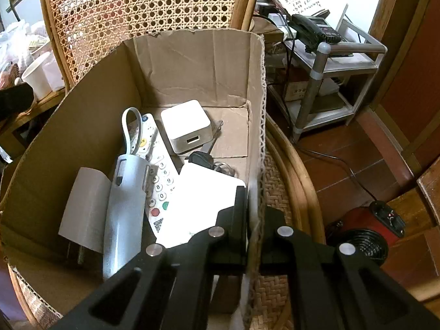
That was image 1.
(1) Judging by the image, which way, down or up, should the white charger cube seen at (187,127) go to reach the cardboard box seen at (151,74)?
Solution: up
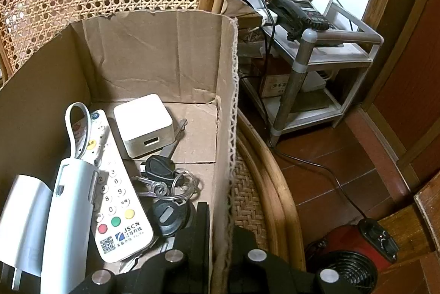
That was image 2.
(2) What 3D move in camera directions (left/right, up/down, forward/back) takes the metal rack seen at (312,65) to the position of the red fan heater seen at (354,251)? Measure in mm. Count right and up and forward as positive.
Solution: 75, -425, -84
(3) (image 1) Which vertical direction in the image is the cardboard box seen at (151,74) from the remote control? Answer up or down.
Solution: up
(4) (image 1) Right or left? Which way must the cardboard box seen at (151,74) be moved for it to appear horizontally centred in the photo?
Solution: right
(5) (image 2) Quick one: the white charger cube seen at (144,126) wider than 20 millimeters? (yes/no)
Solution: Yes
